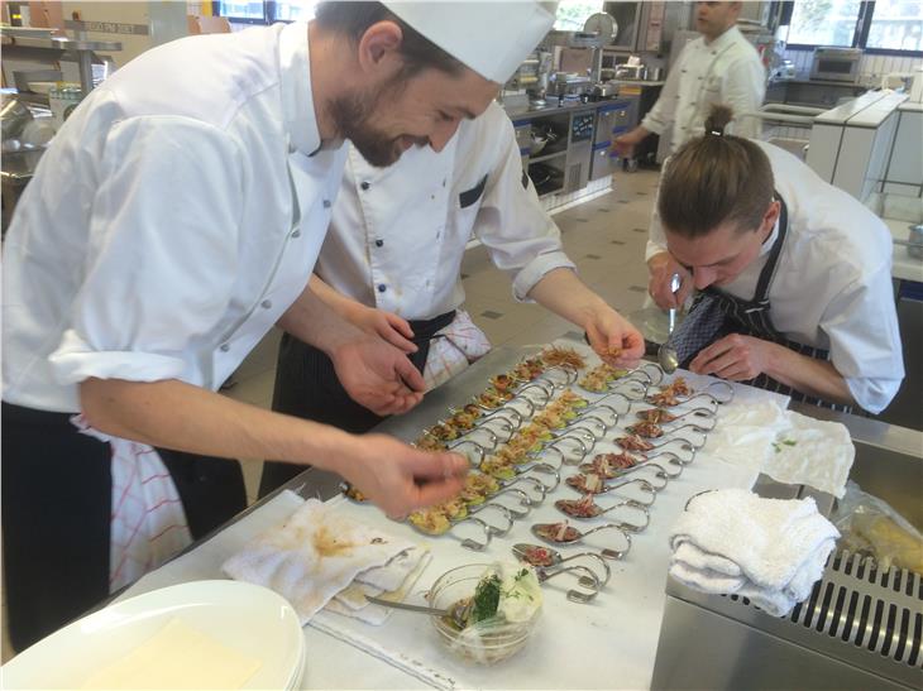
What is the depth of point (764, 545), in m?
0.781
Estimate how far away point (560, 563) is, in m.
0.999
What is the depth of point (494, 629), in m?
0.818
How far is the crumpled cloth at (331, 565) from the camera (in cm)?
95.7
